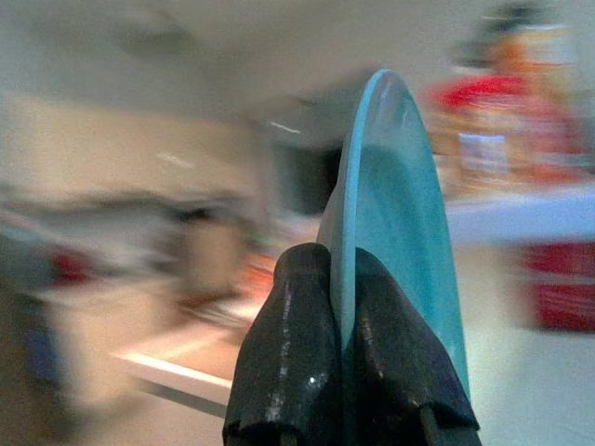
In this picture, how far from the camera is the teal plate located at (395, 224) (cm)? 19.7
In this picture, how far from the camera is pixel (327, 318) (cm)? 6.4
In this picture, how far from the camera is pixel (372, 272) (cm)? 7.2
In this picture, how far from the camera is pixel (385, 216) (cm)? 18.8
